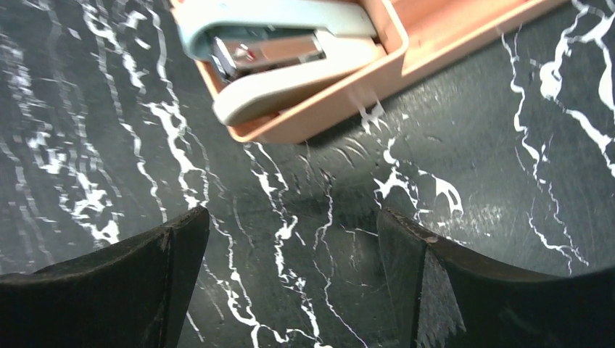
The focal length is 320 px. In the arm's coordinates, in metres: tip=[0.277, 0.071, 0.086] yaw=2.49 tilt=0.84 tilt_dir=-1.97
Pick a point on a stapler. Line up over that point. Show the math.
Stapler: at (275, 54)
Going straight down, the gripper lands at: (325, 193)
Offset right in the image ≈ -0.004 m
Offset up in the image ≈ 0.073 m
Image right, in the arm's axes = (cos(yaw), sin(yaw)) = (cos(2.49), sin(2.49)) = (-0.795, 0.606)
Image up, in the arm's axes = (-sin(yaw), cos(yaw)) = (-0.606, -0.795)
Move = offset right × image right + offset up × image up = -0.004 × (-0.795, 0.606) + 0.073 × (-0.606, -0.795) = (-0.041, -0.060) m
Target = tip + move = (0.277, 0.071) + (-0.041, -0.060) = (0.236, 0.011) m
Distance to move = √((-0.041)² + (-0.060)²) = 0.073 m
Lined up before the move (within 0.02 m)? 0.073 ≥ 0.02, so no
